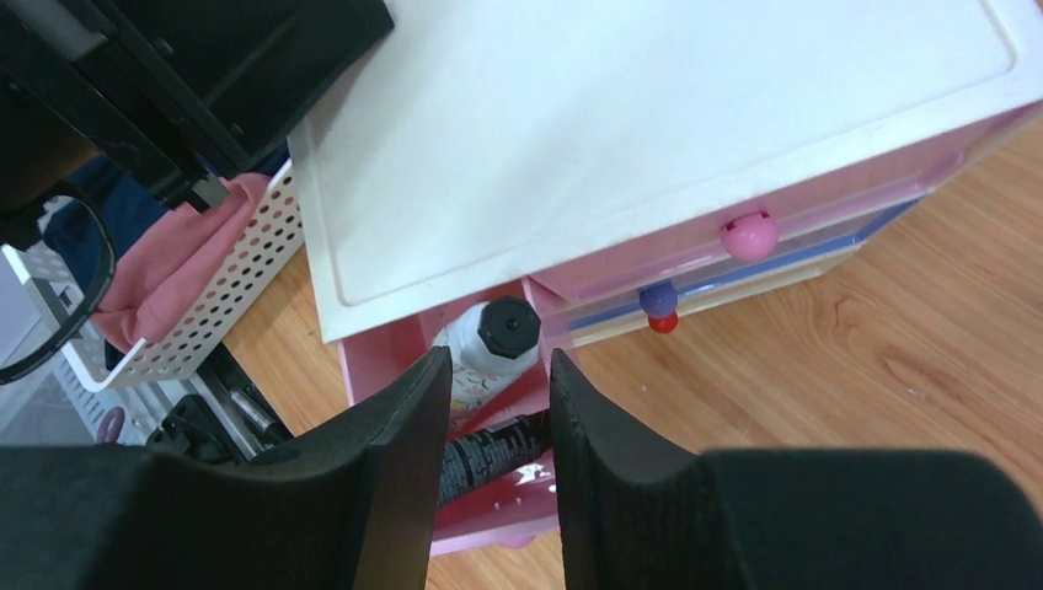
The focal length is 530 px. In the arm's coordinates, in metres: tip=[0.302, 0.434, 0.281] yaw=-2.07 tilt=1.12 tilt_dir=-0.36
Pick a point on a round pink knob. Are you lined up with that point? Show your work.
Round pink knob: pixel (748, 232)
Going straight down, the gripper lands at: (495, 361)
Gap right in the image ~ 0.076 m
Gap up in the image ~ 0.046 m
Image right, in the arm's axes = (cos(yaw), sin(yaw)) = (cos(-2.07), sin(-2.07)) = (-0.479, -0.878)
Image up, in the arm's axes = (-sin(yaw), cos(yaw)) = (0.878, -0.479)
Move = gap right * image right + gap up * image up = 0.076 * (-0.479, -0.878) + 0.046 * (0.878, -0.479) = (0.004, -0.089) m
New position = tip + move = (0.302, 0.434) + (0.004, -0.089) = (0.306, 0.345) m
Length of the move = sqrt(0.004**2 + (-0.089)**2) = 0.089 m
Lined up (within 0.02 m)? 0.089 >= 0.02, so no
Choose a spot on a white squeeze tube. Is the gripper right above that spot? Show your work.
White squeeze tube: pixel (490, 337)
Going straight down, the gripper lands at: (495, 361)
Gap right in the image ~ 0.003 m
Gap up in the image ~ 0.005 m
Image right, in the arm's axes = (cos(yaw), sin(yaw)) = (cos(-2.07), sin(-2.07)) = (-0.479, -0.878)
Image up, in the arm's axes = (-sin(yaw), cos(yaw)) = (0.878, -0.479)
Move = gap right * image right + gap up * image up = 0.003 * (-0.479, -0.878) + 0.005 * (0.878, -0.479) = (0.003, -0.005) m
New position = tip + move = (0.302, 0.434) + (0.003, -0.005) = (0.305, 0.429) m
Length of the move = sqrt(0.003**2 + (-0.005)**2) = 0.006 m
Lined up (within 0.02 m)? 0.006 < 0.02, so yes
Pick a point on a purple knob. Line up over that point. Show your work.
Purple knob: pixel (657, 300)
Going straight down, the gripper lands at: (495, 361)
Gap right in the image ~ 0.043 m
Gap up in the image ~ 0.043 m
Image right, in the arm's axes = (cos(yaw), sin(yaw)) = (cos(-2.07), sin(-2.07)) = (-0.479, -0.878)
Image up, in the arm's axes = (-sin(yaw), cos(yaw)) = (0.878, -0.479)
Move = gap right * image right + gap up * image up = 0.043 * (-0.479, -0.878) + 0.043 * (0.878, -0.479) = (0.017, -0.058) m
New position = tip + move = (0.302, 0.434) + (0.017, -0.058) = (0.319, 0.376) m
Length of the move = sqrt(0.017**2 + (-0.058)**2) = 0.060 m
Already lined up (within 0.02 m)? 0.060 >= 0.02, so no
